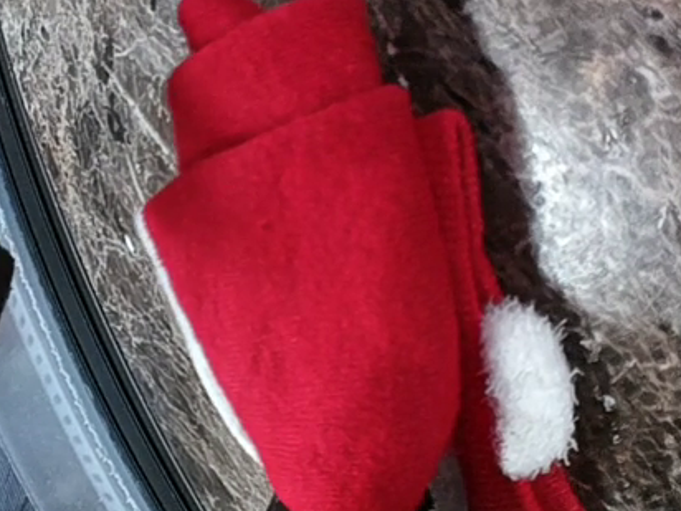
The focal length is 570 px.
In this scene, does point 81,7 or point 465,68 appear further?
point 81,7

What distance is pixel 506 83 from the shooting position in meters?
0.067

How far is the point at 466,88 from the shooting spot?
71 mm

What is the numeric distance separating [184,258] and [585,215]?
50 mm

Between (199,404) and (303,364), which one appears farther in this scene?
(199,404)

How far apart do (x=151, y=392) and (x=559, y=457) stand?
5.42 inches

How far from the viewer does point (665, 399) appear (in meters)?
0.064

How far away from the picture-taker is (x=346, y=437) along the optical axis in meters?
0.064

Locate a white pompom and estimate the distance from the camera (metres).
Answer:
(524, 389), 0.068 metres

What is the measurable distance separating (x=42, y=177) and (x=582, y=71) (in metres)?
0.186

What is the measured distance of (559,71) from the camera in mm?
62

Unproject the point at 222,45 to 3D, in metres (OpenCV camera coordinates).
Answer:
(-0.014, -0.024, 0.062)

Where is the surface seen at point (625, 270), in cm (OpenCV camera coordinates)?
(3.5, 0.2, 6.4)

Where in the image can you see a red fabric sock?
[309,290]

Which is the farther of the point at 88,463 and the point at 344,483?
the point at 88,463

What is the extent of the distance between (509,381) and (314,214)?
0.107 feet

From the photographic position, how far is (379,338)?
0.206 ft

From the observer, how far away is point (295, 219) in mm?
62

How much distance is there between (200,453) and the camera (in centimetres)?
16.3
